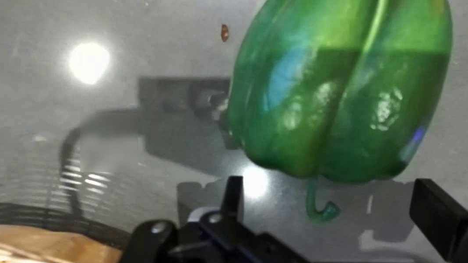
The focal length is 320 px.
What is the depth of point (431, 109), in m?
0.12
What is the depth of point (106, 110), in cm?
17.6
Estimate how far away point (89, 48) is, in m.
0.16
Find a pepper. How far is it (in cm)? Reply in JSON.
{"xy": [340, 96], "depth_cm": 10.7}
